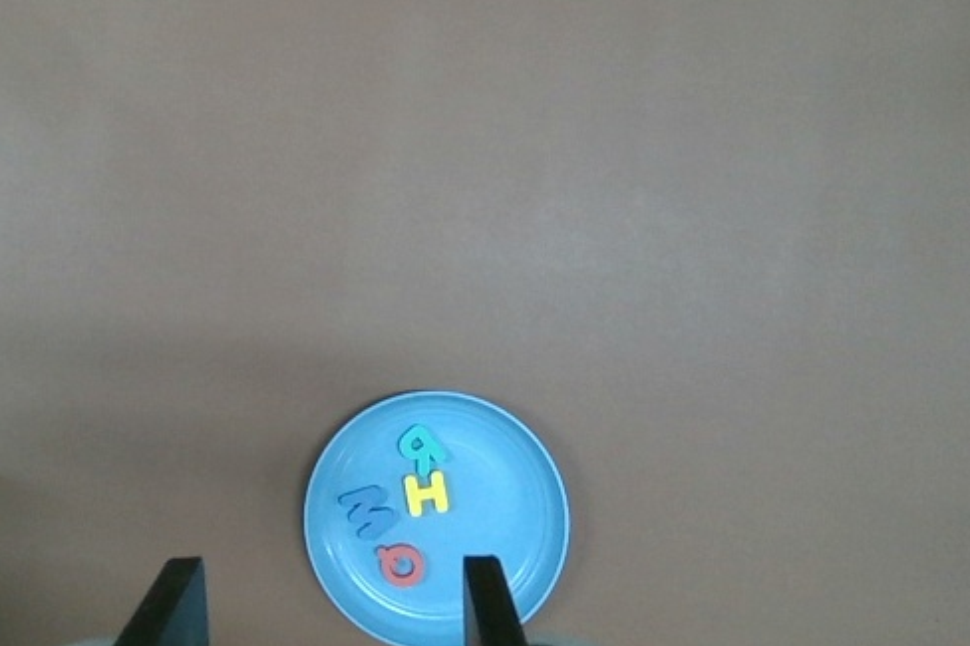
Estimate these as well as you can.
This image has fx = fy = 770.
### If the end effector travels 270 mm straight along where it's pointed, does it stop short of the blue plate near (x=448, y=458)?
yep

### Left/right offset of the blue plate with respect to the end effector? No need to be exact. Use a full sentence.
Measured left/right from the fingertips, the blue plate sits 64 mm right.

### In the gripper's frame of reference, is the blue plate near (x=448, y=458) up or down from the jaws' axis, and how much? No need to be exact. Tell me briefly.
Go 104 mm down.

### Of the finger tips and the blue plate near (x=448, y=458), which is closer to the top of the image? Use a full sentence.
The blue plate near (x=448, y=458) is closer to the top edge than the finger tips.

